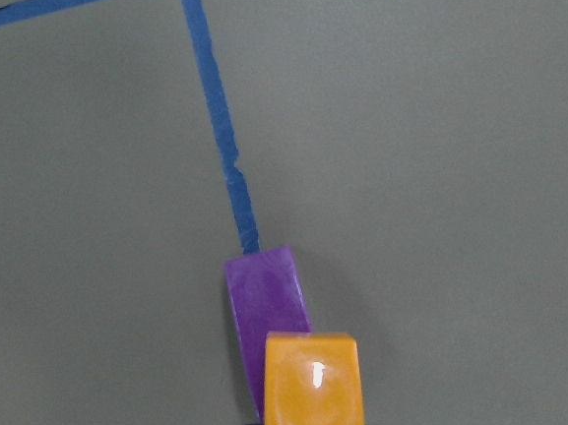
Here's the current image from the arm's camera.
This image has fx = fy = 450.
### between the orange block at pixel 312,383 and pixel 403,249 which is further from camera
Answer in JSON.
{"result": "pixel 403,249"}

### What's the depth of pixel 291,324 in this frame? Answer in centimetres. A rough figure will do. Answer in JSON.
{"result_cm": 20}

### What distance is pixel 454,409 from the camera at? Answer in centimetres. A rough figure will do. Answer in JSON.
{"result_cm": 22}

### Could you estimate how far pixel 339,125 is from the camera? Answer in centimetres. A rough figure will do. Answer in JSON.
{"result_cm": 23}

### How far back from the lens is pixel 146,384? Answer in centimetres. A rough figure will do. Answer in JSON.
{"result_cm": 22}

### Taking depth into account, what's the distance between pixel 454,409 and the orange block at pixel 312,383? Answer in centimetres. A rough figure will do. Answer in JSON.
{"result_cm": 11}

